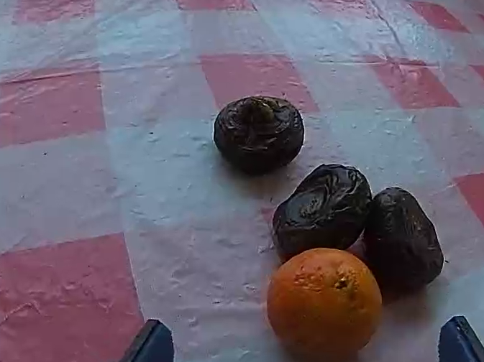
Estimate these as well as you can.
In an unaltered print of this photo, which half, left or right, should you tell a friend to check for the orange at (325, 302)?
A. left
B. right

B

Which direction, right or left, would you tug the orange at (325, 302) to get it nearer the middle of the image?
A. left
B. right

A

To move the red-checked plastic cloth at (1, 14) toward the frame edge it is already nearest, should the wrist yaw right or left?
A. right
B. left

A

